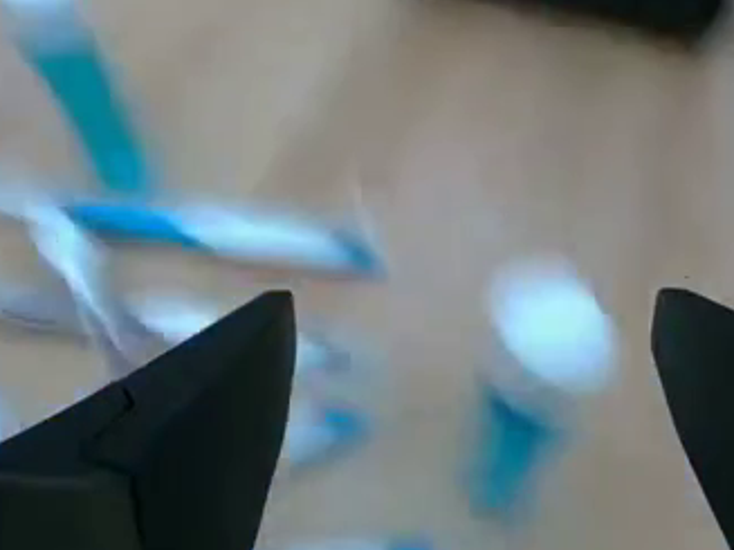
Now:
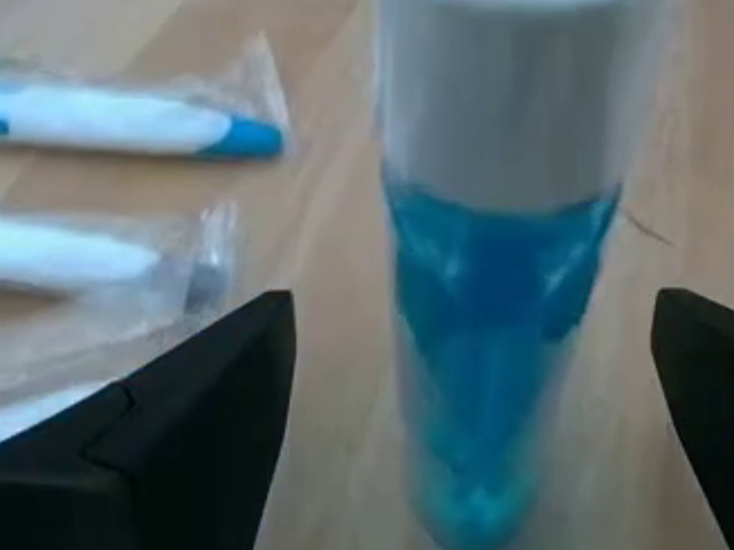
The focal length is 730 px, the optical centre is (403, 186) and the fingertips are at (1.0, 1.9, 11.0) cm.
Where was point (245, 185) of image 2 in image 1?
[355, 292]
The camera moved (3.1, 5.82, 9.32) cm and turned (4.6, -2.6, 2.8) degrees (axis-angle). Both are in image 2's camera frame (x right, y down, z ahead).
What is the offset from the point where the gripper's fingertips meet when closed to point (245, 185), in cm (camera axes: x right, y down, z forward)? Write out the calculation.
Same point in image 1: (355, 292)
Lens distortion: small
With the camera's turn undone = (355, 292) rotated by (-4.6, 2.6, -2.8) degrees = (394, 354)
Disparity in y = 354 - 185 = 169 px
Pixels from centre = 354 - 186 = 168 px
Depth = (focal length * move down - pixels from centre * move ahead) / disparity = (730 * 5.82 - 168 * 9.32) / 169 = (4248.6 - 1565.76) / 169 = 2682.84 / 169 = 15.9 cm
Right of the camera = (x - centre x) * depth / focal length = (245 - 403) * 15.9 / 730 = -3.4 cm
Down from the camera = (y - centre y) * depth / focal length = (185 - 186) * 15.9 / 730 = 0.0 cm
From the fingertips = (right, down, depth) - fingertips = (-3.4, 0.0, 15.9) - (1.0, 1.9, 11.0) = (-4.4, -1.9, 4.9) cm
Is that point where the fingertips would close? no
